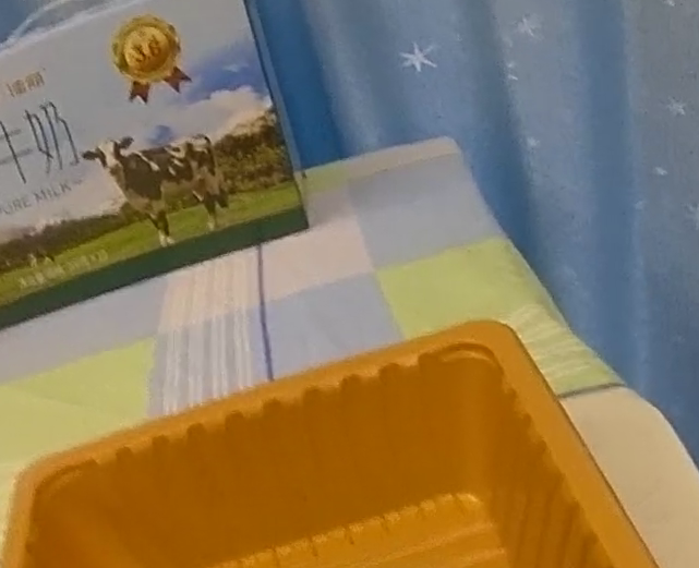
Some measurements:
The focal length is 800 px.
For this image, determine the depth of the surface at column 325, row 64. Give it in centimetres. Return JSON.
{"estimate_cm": 73.3}
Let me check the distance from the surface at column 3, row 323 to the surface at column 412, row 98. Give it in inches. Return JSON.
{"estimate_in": 16.2}
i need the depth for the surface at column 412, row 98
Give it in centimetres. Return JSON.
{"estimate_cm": 75.7}
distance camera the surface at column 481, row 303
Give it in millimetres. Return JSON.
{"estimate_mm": 464}
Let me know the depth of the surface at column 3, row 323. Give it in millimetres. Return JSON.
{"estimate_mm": 607}
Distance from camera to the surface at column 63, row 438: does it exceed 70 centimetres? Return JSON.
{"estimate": false}
